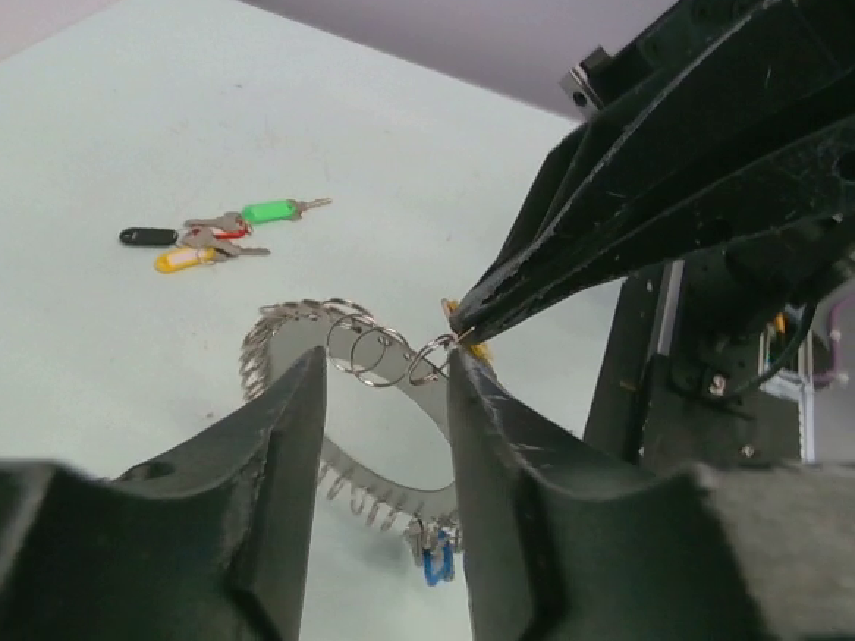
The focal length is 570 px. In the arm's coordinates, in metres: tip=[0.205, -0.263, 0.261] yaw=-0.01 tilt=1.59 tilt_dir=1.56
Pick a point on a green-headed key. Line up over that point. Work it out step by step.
Green-headed key: pixel (270, 211)
Where the gripper would land: (342, 595)
Error right in the picture ≈ -0.082 m
Error up in the picture ≈ 0.312 m
Picture right, in the arm's axes = (cos(yaw), sin(yaw)) = (cos(-0.01), sin(-0.01)) = (1.000, -0.010)
Picture up, in the arm's axes = (-sin(yaw), cos(yaw)) = (0.010, 1.000)
Move = error right * picture right + error up * picture up = -0.082 * (1.000, -0.010) + 0.312 * (0.010, 1.000) = (-0.079, 0.313) m
New position = tip + move = (0.205, -0.263) + (-0.079, 0.313) = (0.126, 0.050) m
Distance to move = sqrt((-0.079)^2 + 0.313^2) = 0.323 m
Lined up to begin with (within 0.02 m)? 0.323 >= 0.02, so no
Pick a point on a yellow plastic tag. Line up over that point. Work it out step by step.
Yellow plastic tag: pixel (182, 258)
Where the gripper would land: (342, 595)
Error right in the picture ≈ -0.148 m
Error up in the picture ≈ 0.252 m
Picture right, in the arm's axes = (cos(yaw), sin(yaw)) = (cos(-0.01), sin(-0.01)) = (1.000, -0.010)
Picture up, in the arm's axes = (-sin(yaw), cos(yaw)) = (0.010, 1.000)
Move = error right * picture right + error up * picture up = -0.148 * (1.000, -0.010) + 0.252 * (0.010, 1.000) = (-0.145, 0.253) m
New position = tip + move = (0.205, -0.263) + (-0.145, 0.253) = (0.060, -0.010) m
Distance to move = sqrt((-0.145)^2 + 0.253^2) = 0.292 m
Lined up to begin with (within 0.02 m)? 0.292 >= 0.02, so no
